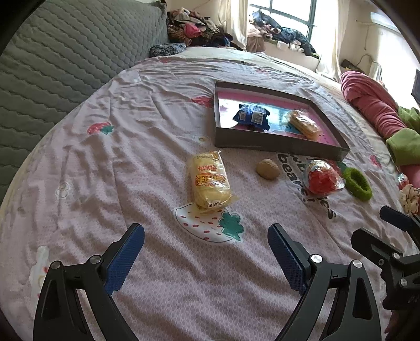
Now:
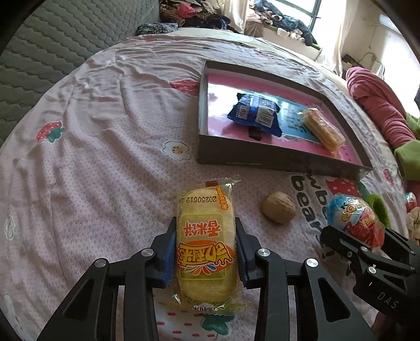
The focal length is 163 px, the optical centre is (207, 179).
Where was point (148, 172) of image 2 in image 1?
[185, 150]
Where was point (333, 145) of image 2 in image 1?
[312, 134]
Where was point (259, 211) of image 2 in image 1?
[255, 171]
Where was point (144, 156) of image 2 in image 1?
[181, 142]
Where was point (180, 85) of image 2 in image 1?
[199, 100]
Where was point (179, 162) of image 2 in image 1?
[204, 145]
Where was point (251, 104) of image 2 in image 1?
[248, 110]
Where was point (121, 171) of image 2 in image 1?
[167, 150]
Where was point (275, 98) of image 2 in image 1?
[268, 106]
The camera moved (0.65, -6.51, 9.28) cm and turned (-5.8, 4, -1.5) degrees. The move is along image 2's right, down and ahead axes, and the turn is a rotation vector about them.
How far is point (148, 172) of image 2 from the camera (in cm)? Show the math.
Same point in image 1: (185, 150)
Lens distortion: small
Corrected for the turn = (185, 150) rotated by (5.8, -4, 1.5) degrees = (174, 131)
Shift in y = 131 − 172 = -41 px
Pixels from centre = 131 − 179 = -48 px
Depth = (focal length × move down − pixels from centre × move ahead) / shift = (163 × (-6.51) − (-48) × 9.28) / (-41) = (-1061.13 − (-445.44)) / (-41) = -615.69 / (-41) = 15.0 cm
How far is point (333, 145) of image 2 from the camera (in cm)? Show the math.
Same point in image 1: (312, 134)
Lens distortion: too large to triangulate
Depth by eye ≈ 19.1 cm
